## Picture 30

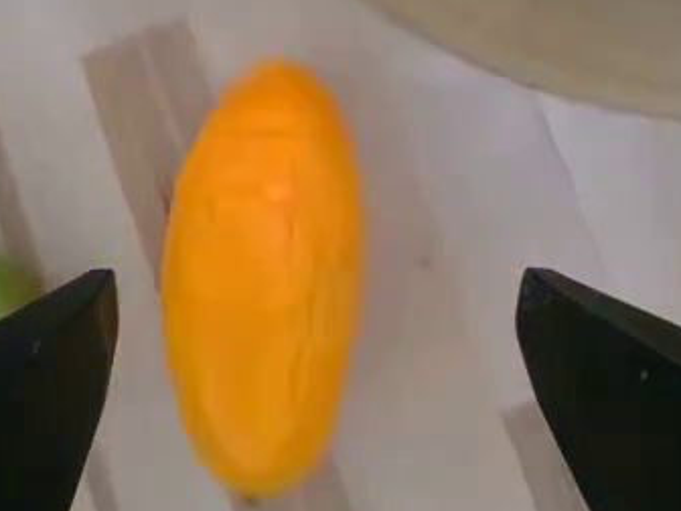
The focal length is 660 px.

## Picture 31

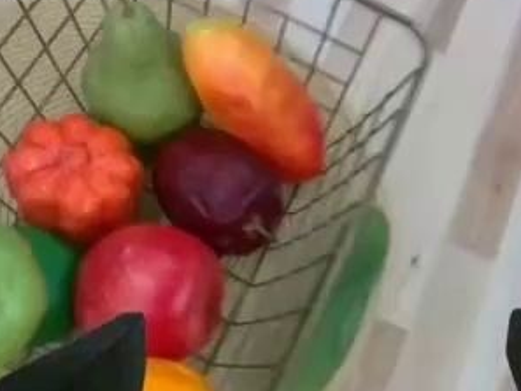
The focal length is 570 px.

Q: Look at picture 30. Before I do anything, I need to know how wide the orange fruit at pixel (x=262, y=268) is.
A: Approximately 2.1 inches
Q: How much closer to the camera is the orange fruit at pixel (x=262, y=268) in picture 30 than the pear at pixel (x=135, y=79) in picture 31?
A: 7.0 inches
